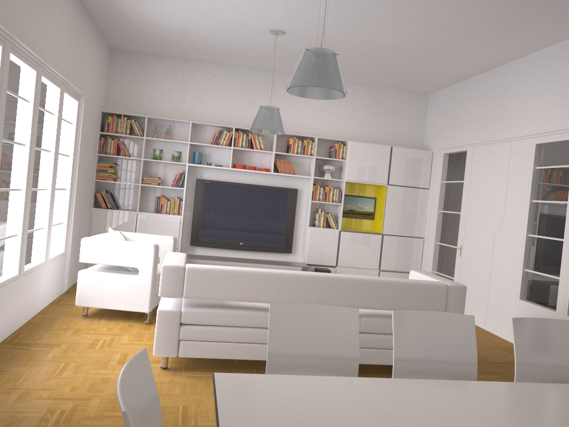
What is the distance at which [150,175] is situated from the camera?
7.79 metres

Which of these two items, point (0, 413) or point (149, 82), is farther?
point (149, 82)

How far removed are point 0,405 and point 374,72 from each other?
639cm

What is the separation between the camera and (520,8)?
15.6ft

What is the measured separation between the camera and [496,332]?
618 cm

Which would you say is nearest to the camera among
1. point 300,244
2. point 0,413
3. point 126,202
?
point 0,413

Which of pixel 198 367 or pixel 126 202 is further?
pixel 126 202

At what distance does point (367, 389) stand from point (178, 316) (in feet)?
7.26

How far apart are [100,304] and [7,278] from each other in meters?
1.06

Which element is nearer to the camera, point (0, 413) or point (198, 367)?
point (0, 413)

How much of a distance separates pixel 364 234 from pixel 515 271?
2.67m

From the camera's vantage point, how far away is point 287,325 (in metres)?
2.49

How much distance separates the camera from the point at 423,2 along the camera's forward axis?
4842 mm

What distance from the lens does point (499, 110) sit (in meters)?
6.55

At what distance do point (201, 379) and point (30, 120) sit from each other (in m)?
2.75

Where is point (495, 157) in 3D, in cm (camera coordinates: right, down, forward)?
(281, -60, 654)

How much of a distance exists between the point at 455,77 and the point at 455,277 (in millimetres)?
2977

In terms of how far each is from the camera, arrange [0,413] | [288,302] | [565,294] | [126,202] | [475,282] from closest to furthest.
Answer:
1. [0,413]
2. [288,302]
3. [565,294]
4. [475,282]
5. [126,202]

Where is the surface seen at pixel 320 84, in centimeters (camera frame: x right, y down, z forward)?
(25, -83, 342)

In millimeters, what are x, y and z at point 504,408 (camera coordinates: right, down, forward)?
(870, 812, 1951)

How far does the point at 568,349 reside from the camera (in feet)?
9.06

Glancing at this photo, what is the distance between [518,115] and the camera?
6.15m

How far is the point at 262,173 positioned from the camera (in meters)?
7.82
